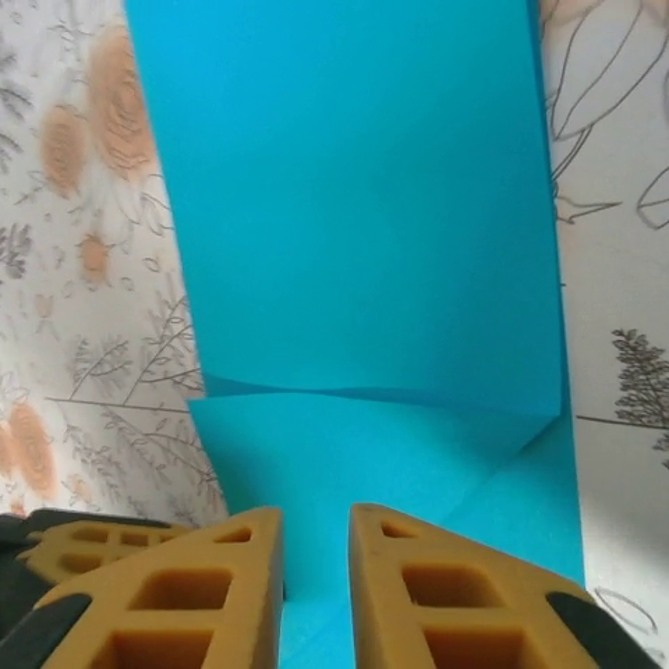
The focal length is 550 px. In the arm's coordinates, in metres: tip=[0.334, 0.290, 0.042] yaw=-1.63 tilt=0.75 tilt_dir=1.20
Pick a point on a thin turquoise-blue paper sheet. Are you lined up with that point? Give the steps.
Thin turquoise-blue paper sheet: pixel (354, 154)
Spot straight below the gripper: (413, 467)
Gap right in the picture ≈ -0.017 m
Gap up in the picture ≈ 0.064 m
Picture right, in the arm's axes = (cos(yaw), sin(yaw)) = (cos(-1.63), sin(-1.63)) = (-0.059, -0.998)
Picture up, in the arm's axes = (-sin(yaw), cos(yaw)) = (0.998, -0.059)
Move = gap right × picture right + gap up × picture up = -0.017 × (-0.059, -0.998) + 0.064 × (0.998, -0.059) = (0.065, 0.013) m
New position = tip + move = (0.334, 0.290) + (0.065, 0.013) = (0.399, 0.303) m
Distance to move = √(0.065² + 0.013²) = 0.066 m
Lined up (within 0.02 m)? 0.066 ≥ 0.02, so no
